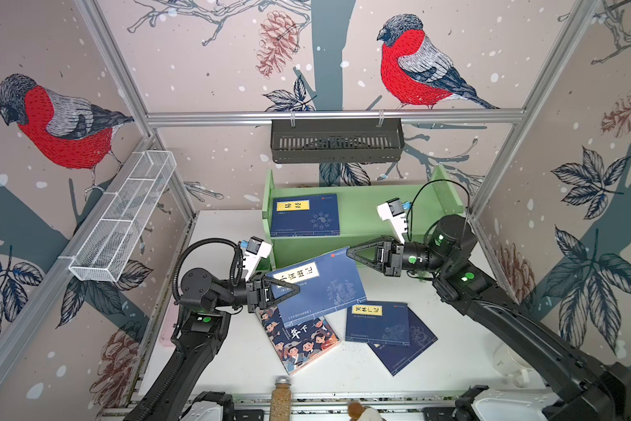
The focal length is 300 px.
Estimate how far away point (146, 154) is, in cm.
91.4
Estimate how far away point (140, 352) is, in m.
0.91
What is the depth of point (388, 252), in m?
0.58
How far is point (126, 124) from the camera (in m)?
0.89
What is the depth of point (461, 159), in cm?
108.9
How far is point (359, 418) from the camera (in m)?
0.73
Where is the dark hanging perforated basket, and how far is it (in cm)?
(308, 140), 107.7 cm
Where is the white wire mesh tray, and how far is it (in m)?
(121, 229), 0.763 m
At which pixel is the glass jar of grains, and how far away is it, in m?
(281, 401), 0.740 m
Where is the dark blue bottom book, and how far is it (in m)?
(395, 357), 0.845 m
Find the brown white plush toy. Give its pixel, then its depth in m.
(363, 419), 0.732 m
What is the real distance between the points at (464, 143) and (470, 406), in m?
0.82
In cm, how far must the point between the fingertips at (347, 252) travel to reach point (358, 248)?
2.7
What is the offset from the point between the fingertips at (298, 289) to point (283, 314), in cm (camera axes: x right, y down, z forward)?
-3.3, 5.4, -0.4
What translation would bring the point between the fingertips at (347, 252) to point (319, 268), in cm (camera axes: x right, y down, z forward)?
-5.6, 3.3, 0.8
